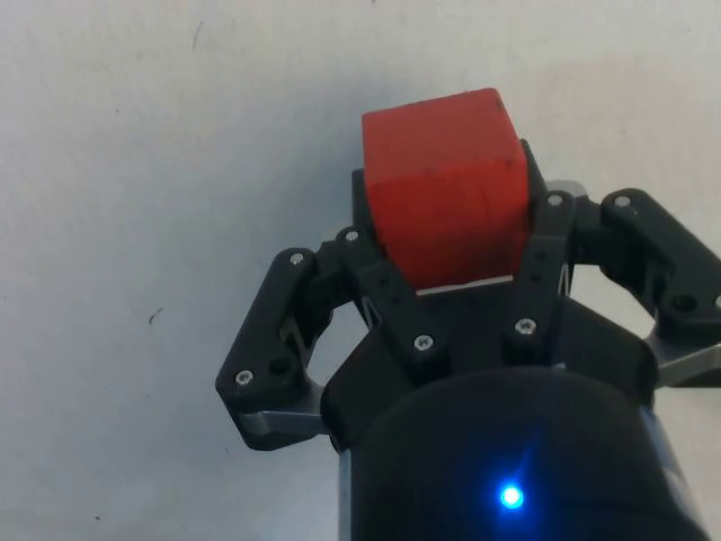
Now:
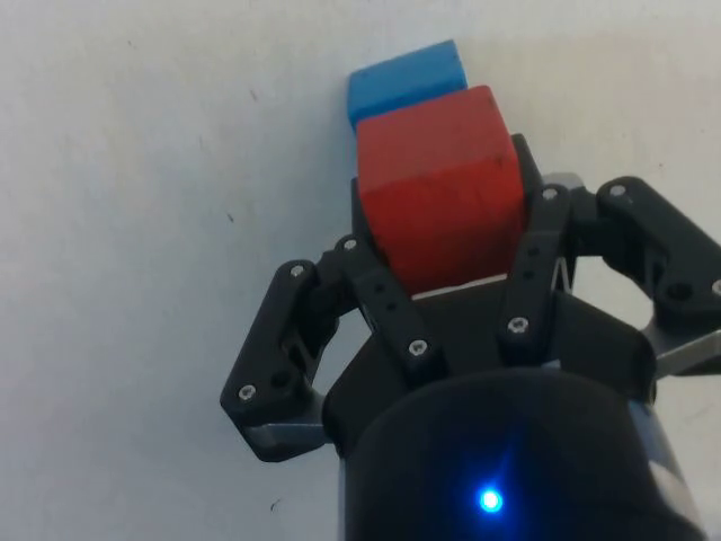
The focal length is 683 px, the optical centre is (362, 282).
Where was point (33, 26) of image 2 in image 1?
out of view
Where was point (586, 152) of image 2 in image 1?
out of view
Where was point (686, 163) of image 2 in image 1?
out of view
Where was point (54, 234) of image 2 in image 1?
out of view
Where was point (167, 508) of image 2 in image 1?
[15, 312]
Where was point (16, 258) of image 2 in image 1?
out of view
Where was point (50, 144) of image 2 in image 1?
out of view
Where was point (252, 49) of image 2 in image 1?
out of view
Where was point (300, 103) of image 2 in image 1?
out of view
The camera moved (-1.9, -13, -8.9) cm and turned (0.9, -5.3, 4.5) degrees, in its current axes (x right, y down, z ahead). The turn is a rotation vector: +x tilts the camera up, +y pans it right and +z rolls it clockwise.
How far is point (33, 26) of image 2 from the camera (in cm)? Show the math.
Same point in image 1: out of view, so can't triangulate
Depth by eye ≈ 31.2 cm
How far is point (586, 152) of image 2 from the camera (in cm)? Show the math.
Same point in image 1: out of view, so can't triangulate
Depth by eye ≈ 34.5 cm
